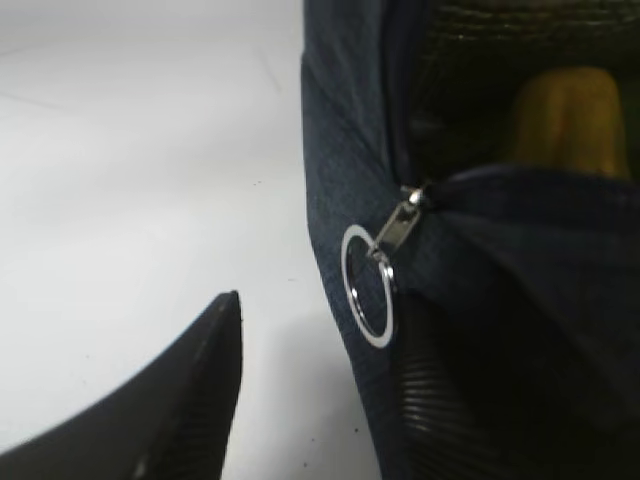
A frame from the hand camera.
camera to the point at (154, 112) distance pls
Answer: I'd estimate 0.231 meters.
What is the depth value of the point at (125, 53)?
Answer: Its depth is about 0.253 meters.
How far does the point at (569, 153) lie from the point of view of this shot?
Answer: Roughly 0.122 meters.
